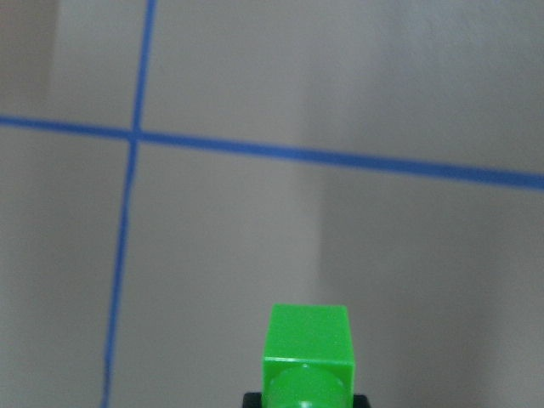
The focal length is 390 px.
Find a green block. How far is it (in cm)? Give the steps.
Location: (308, 361)
Opposite edges: (264, 355), (354, 357)
Apparent size = √((354 - 264)² + (357 - 355)²) = 90 px
Real size ≈ 3.0 cm
Depth = focal length × real size / apparent size = 390 × 3.0 / 90 = 13.0 cm
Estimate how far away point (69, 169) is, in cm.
38.2
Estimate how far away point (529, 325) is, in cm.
25.1
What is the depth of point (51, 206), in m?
0.390
